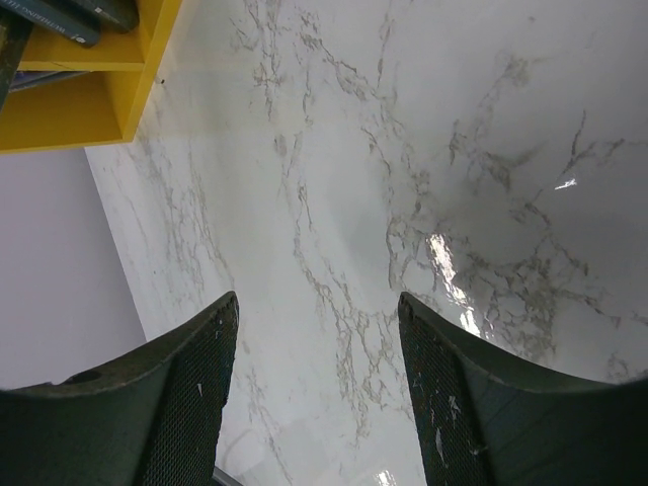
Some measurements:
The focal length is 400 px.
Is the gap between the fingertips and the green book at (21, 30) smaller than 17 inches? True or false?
true
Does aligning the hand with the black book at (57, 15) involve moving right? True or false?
false
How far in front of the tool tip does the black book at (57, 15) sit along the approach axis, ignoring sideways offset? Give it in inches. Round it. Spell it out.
nine inches
